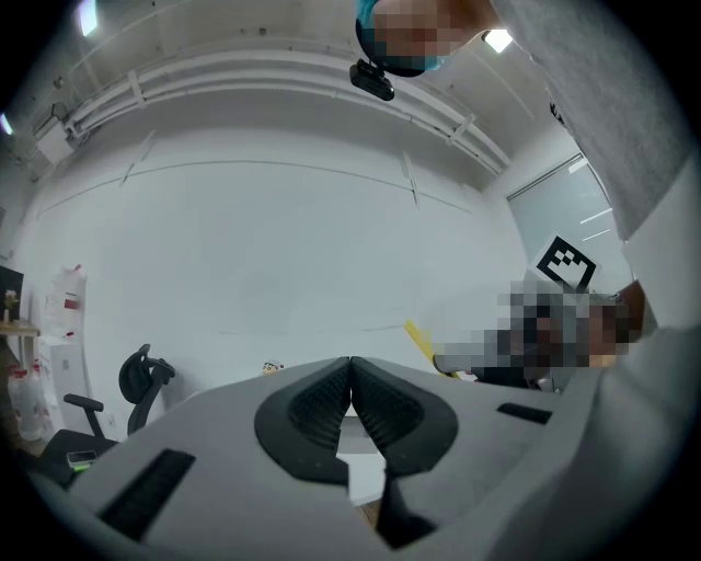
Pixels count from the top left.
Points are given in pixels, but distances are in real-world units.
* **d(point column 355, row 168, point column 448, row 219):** 90.3 centimetres
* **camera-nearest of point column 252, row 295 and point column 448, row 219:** point column 252, row 295
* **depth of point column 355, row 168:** 111.4 centimetres
